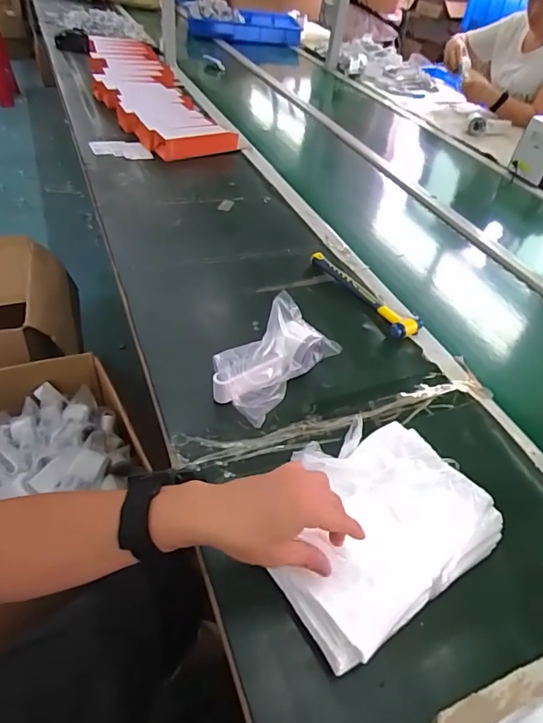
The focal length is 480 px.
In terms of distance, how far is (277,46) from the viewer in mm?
2256

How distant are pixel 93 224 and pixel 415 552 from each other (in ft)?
7.479

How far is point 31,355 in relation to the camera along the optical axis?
1138mm

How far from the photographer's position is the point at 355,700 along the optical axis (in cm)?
38.9

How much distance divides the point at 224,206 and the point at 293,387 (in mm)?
539

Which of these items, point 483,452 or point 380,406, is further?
point 380,406

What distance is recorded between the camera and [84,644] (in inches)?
21.71

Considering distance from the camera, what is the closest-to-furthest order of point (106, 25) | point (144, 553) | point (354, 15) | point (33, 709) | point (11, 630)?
point (144, 553) < point (33, 709) < point (11, 630) < point (106, 25) < point (354, 15)

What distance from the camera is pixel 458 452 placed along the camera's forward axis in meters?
0.586

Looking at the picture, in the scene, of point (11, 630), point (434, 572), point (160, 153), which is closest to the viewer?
point (434, 572)

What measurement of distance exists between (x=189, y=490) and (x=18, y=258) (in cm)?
124.8

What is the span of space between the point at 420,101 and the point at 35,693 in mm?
2045

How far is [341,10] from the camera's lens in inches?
83.11

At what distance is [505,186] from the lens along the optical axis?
4.461ft

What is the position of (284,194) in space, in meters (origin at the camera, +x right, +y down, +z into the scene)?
(0.031, -0.401, 1.148)

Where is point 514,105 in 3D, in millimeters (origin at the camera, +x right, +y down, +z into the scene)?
(865, -912, 1699)

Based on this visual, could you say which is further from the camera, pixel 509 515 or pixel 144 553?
pixel 509 515

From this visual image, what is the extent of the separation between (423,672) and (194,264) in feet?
2.227

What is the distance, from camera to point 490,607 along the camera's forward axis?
0.458 m

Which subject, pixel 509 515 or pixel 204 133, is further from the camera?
pixel 204 133

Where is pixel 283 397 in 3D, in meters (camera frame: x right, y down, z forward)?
(0.016, 0.048, 0.637)

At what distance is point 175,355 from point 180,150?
0.708m

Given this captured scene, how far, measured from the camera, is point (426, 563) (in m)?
0.444
